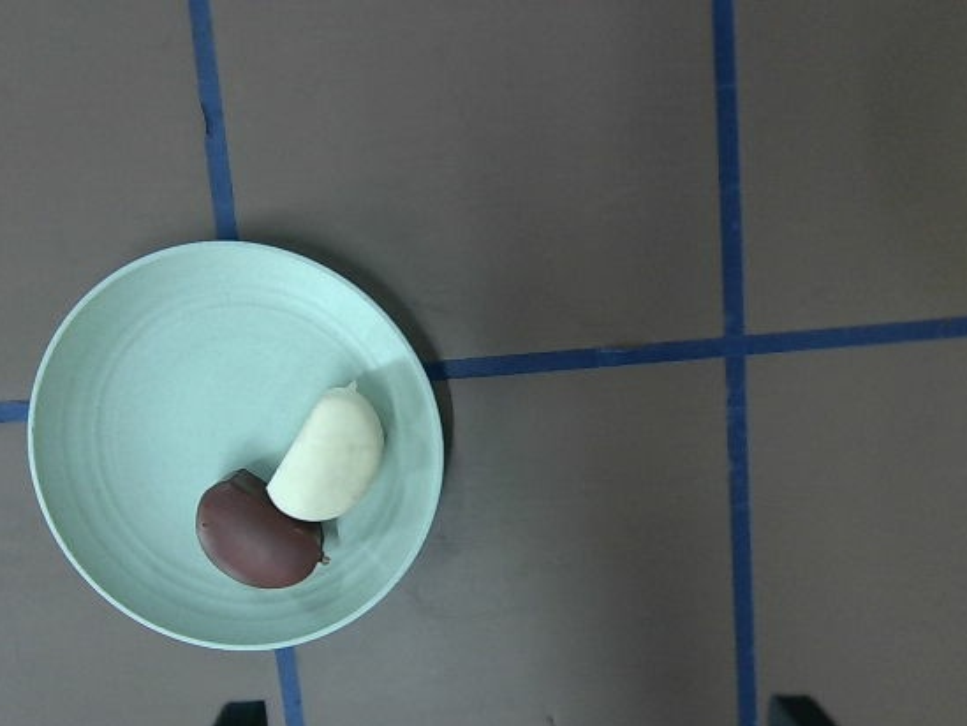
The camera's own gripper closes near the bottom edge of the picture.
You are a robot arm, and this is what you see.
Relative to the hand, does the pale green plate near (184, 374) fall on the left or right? Left.
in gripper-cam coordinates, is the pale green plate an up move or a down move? Up.
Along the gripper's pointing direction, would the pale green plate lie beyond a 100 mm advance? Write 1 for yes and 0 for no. 1
